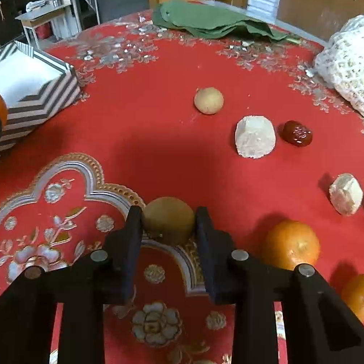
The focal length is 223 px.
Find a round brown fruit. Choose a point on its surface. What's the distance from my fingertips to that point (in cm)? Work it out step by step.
Where the fingertips would meet: at (166, 218), depth ≈ 12.9 cm
Round brown fruit: at (169, 220), depth ≈ 10.7 cm
Ahead = object depth − fingertip depth = 10.7 − 12.9 = -2.2 cm
Right of the fingertips ≈ 0.1 cm
Down from the fingertips ≈ -0.5 cm
Total distance = √(ahead² + right² + down²) = √((-2.2)² + 0.1² + (-0.5)²) = 2.3 cm
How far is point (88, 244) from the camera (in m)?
0.126
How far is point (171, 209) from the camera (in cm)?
10.9
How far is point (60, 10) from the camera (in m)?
1.745
